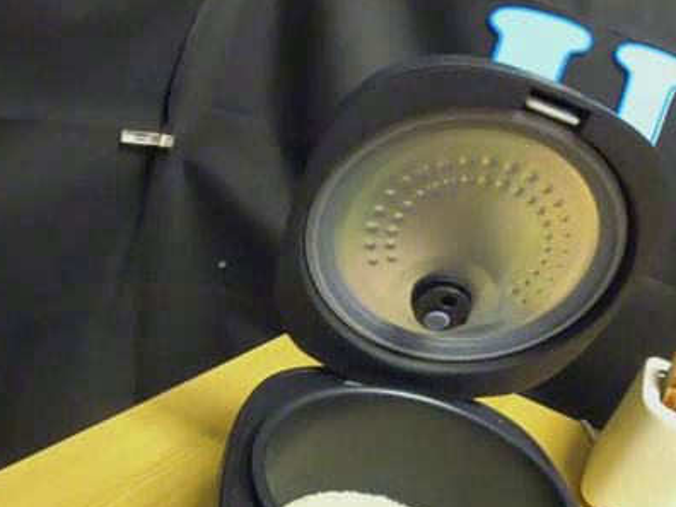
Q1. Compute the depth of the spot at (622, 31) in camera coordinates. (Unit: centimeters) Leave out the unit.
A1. 72.0

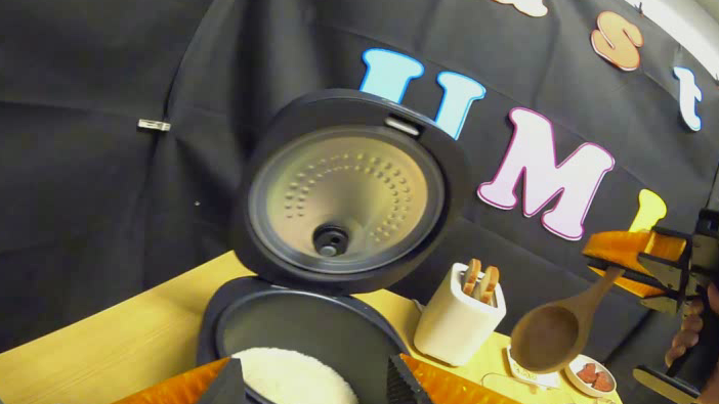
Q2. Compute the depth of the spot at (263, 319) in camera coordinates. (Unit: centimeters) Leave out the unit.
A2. 34.8

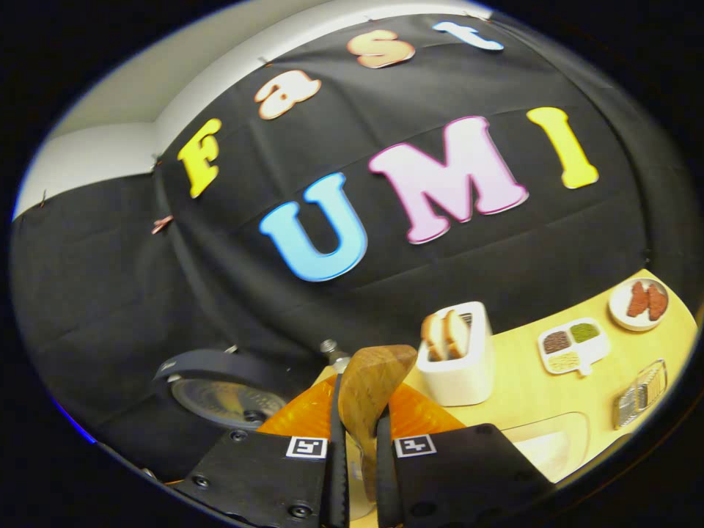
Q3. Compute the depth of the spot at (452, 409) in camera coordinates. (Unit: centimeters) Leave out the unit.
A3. 38.2

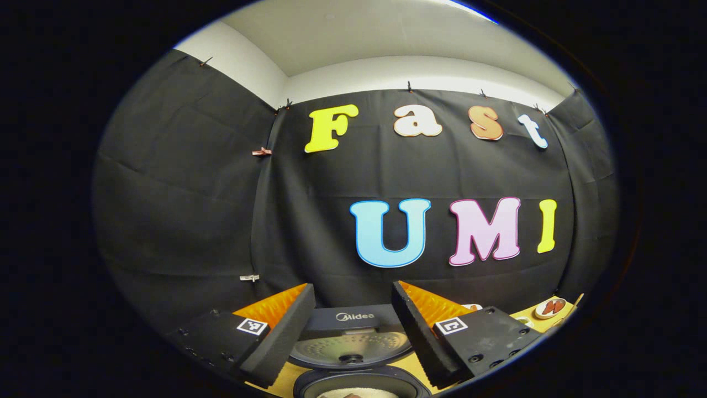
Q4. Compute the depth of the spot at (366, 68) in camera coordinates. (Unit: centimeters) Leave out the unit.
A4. 95.5

